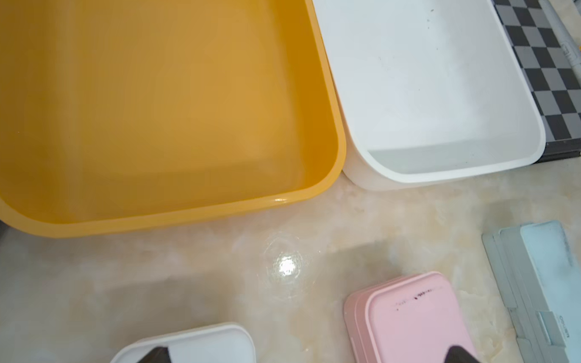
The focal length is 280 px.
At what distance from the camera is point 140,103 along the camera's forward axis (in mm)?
291

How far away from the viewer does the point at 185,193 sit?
0.888 ft

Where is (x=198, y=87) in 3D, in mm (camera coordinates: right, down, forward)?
(-94, -90, 310)

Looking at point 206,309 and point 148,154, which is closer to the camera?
point 206,309

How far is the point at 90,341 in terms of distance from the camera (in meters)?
0.220

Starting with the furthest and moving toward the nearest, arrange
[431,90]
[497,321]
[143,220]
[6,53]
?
1. [431,90]
2. [497,321]
3. [6,53]
4. [143,220]

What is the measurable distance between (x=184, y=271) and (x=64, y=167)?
130 mm

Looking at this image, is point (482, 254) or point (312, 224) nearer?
point (312, 224)

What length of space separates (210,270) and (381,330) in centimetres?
15.2

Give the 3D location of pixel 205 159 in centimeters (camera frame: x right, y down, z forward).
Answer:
(-8.2, -1.9, 28.5)

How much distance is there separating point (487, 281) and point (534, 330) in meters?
0.059

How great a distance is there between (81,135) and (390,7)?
1.332ft

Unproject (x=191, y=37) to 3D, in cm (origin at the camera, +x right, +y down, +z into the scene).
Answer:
(-10.5, -14.4, 32.7)

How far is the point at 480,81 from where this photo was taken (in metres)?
0.353

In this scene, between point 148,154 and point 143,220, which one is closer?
point 143,220

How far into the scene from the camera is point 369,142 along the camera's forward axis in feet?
1.089

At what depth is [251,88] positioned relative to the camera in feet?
1.060

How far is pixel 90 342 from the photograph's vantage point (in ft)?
0.722

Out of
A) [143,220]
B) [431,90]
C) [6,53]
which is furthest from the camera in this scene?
[431,90]

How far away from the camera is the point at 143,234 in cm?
25.5

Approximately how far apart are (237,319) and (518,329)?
12.00 inches

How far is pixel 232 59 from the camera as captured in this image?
330 millimetres

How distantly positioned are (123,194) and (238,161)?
104 millimetres
